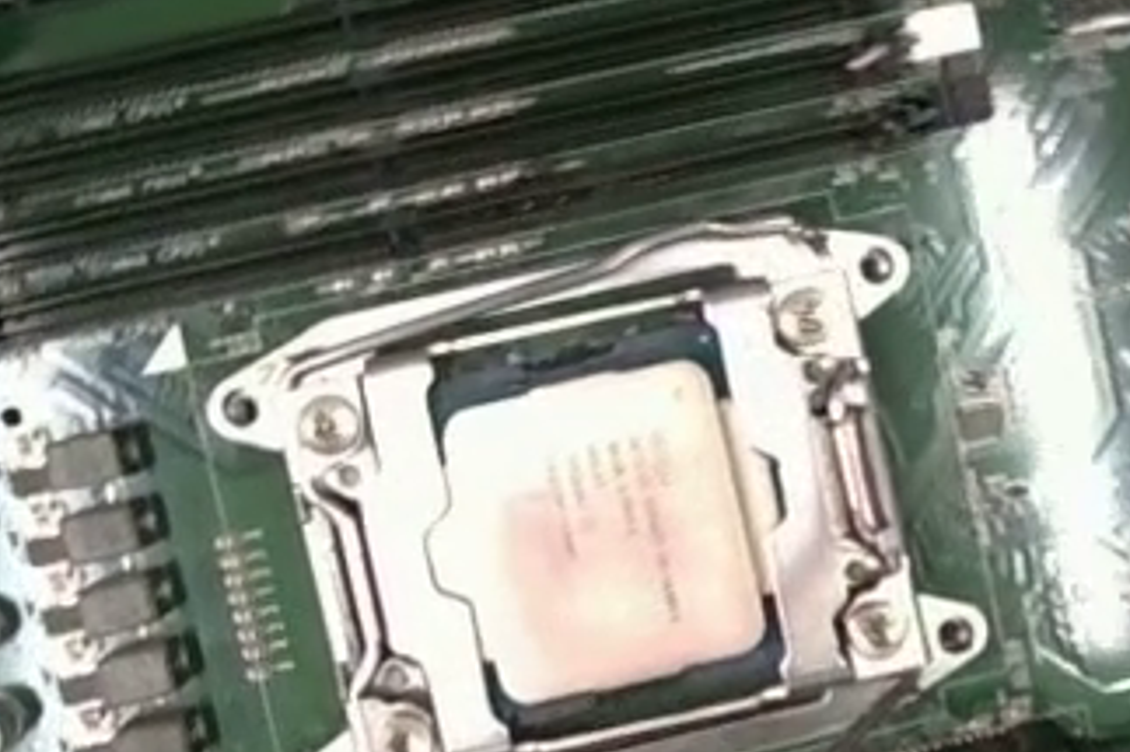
Question: Robot gripper fingers open to 2 cm: is the chip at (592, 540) narrow enough to fit between them? True or false?
Answer: False

Question: If we moved the motherboard at (218, 480) instead of the camera, which way sideways would it need to go to be horizontally centred in the photo?
Answer: Right

Question: Horizontally in the photo, is the path from the chip to the motherboard at (218, 480) to the right or to the left?
Answer: Left

